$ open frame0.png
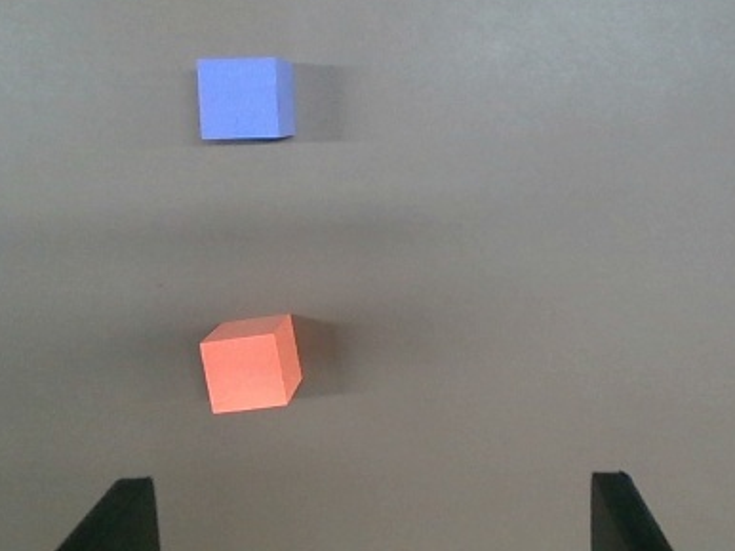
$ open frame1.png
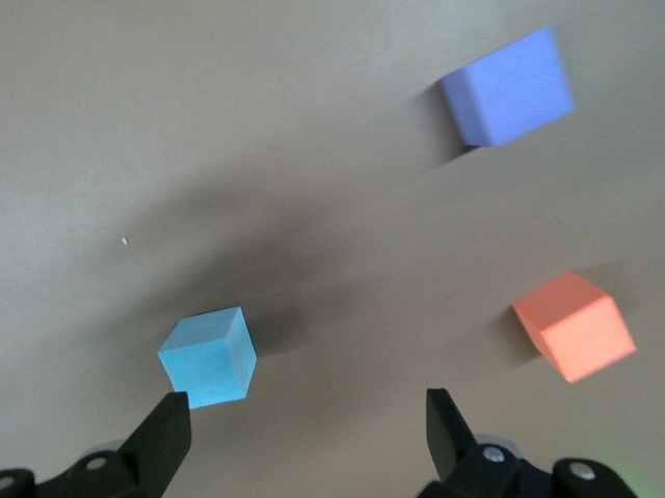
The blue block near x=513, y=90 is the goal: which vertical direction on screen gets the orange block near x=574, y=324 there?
Up.
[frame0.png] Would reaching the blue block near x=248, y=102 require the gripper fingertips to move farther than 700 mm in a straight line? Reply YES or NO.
NO.
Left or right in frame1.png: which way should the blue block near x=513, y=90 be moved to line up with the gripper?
Left.
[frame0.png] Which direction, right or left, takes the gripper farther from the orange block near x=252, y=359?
Right.
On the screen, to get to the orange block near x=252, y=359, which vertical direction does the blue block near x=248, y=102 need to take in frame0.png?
Down.
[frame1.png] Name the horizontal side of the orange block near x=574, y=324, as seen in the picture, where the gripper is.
Left.
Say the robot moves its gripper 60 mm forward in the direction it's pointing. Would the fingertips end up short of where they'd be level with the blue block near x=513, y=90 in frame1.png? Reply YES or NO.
YES.
